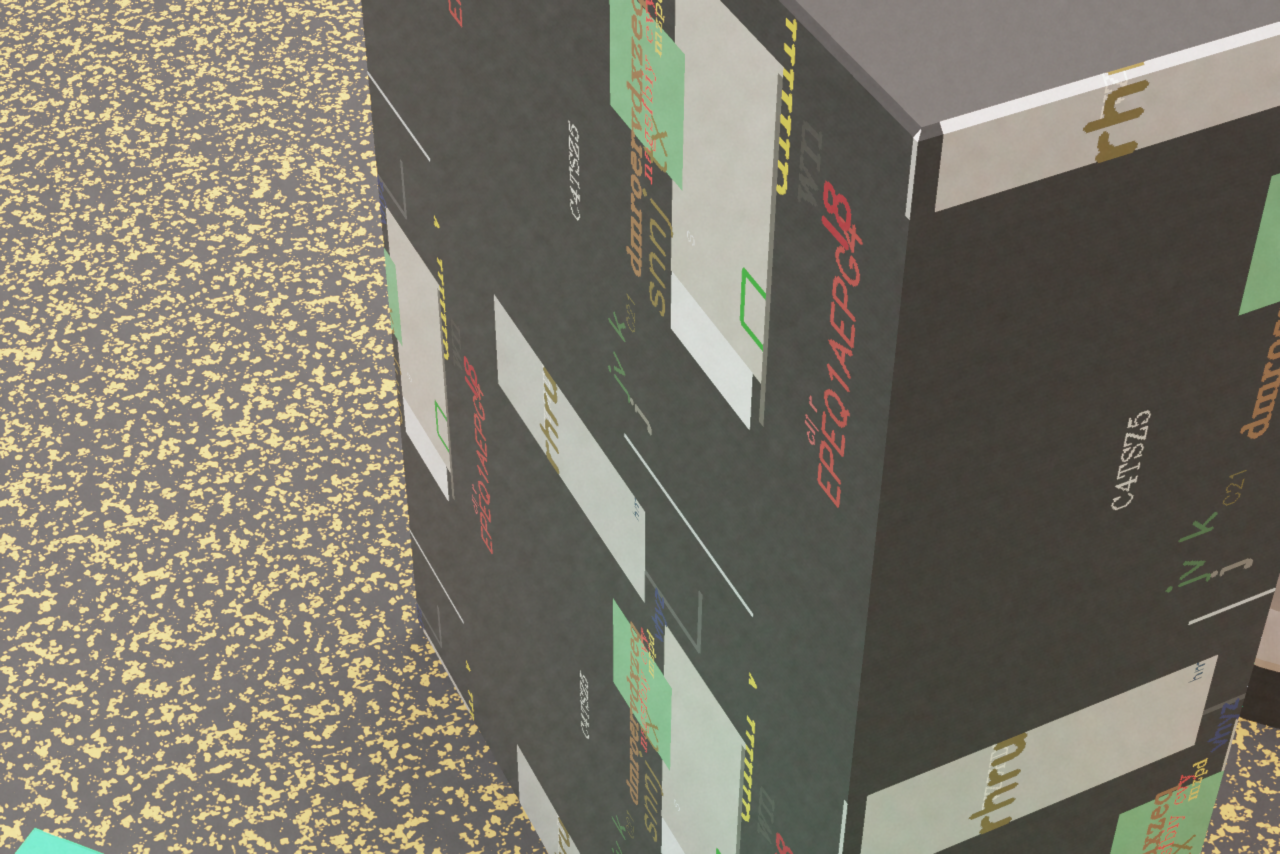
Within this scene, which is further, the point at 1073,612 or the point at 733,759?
the point at 733,759

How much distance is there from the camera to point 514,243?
0.313 metres

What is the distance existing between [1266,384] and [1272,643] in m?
0.176

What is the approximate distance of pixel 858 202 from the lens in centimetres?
21.3

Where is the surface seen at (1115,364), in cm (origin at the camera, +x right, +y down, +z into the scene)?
(4.9, -0.6, 23.2)

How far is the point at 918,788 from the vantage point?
26.7cm

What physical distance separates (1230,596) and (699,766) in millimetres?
77

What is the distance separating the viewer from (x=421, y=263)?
0.361 m

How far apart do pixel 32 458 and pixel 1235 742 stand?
24.9cm

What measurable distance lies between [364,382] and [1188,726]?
24.9 cm

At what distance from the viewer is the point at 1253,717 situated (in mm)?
425

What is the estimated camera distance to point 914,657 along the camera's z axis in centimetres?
24.9

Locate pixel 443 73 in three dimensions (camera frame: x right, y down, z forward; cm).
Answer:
(-2.8, -5.0, 32.0)

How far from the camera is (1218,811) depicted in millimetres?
410

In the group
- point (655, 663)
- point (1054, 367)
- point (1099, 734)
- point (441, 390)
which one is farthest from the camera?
point (441, 390)

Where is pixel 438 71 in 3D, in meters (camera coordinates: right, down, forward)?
(-0.028, -0.050, 0.322)

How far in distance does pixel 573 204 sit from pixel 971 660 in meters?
0.077

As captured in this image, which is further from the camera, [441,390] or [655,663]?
[441,390]

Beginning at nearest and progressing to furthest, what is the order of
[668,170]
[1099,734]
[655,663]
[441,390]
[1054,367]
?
[1054,367]
[668,170]
[1099,734]
[655,663]
[441,390]

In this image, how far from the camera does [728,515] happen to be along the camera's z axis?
269mm

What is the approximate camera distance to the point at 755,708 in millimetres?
281

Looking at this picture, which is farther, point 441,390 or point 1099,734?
point 441,390

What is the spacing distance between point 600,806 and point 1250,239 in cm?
16.8
